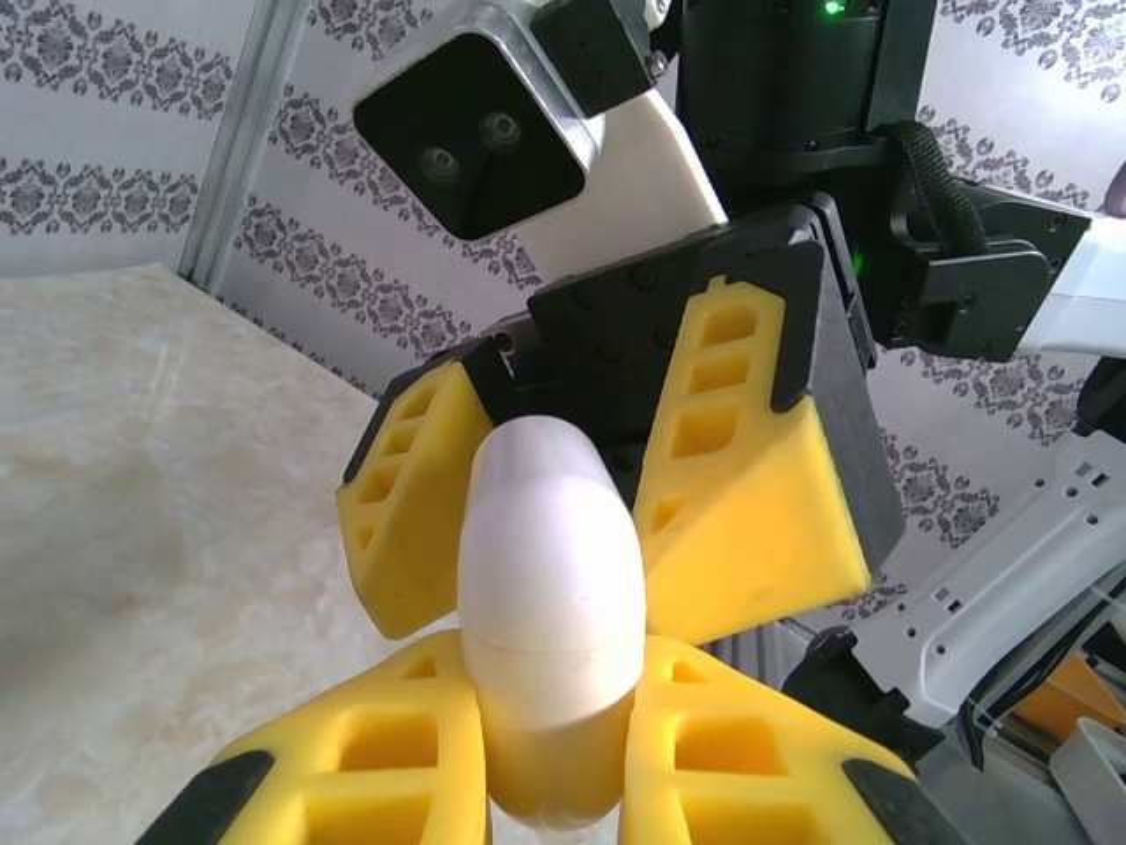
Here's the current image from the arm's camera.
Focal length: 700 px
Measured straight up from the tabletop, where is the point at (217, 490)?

approximately 0.0 cm

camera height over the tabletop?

approximately 34.1 cm

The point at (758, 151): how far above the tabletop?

approximately 35.9 cm

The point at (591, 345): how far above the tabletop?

approximately 29.9 cm

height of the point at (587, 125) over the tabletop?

approximately 34.2 cm

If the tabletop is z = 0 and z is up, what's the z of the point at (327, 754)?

approximately 28.2 cm

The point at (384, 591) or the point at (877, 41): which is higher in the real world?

the point at (877, 41)

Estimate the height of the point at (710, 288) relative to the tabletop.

approximately 32.8 cm

